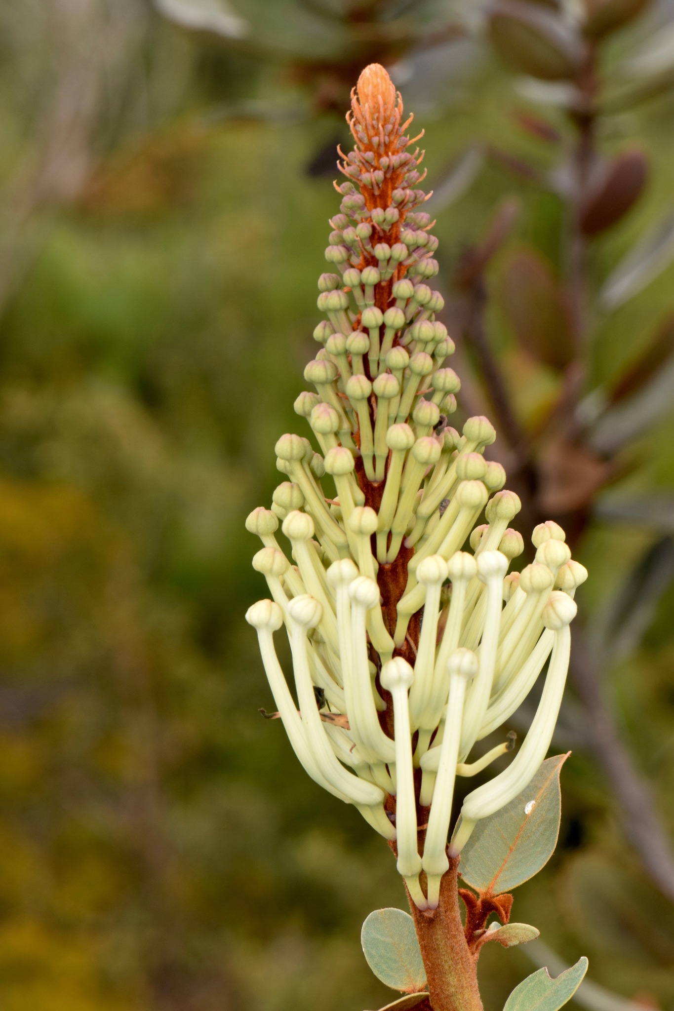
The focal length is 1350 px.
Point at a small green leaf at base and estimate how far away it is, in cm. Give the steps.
Pixel: (393, 951)
Opposite edges: (377, 909), (411, 1005)
Size in the image = sqrt((411 - 377)**2 + (1005 - 909)**2) = 102 px
Actual size ~ 1.6 cm
Distance from the camera = focal length * actual size / size in the image = 1350 * 1.6 / 102 = 21.2 cm
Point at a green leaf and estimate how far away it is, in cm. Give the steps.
Pixel: (515, 835)
Opposite edges: (477, 890), (570, 752)
Size in the image = sqrt((570 - 477)**2 + (890 - 752)**2) = 166 px
Actual size ~ 2.6 cm
Distance from the camera = focal length * actual size / size in the image = 1350 * 2.6 / 166 = 21.1 cm
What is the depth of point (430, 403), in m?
0.209
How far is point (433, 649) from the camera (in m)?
0.201
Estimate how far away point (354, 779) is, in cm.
20.2
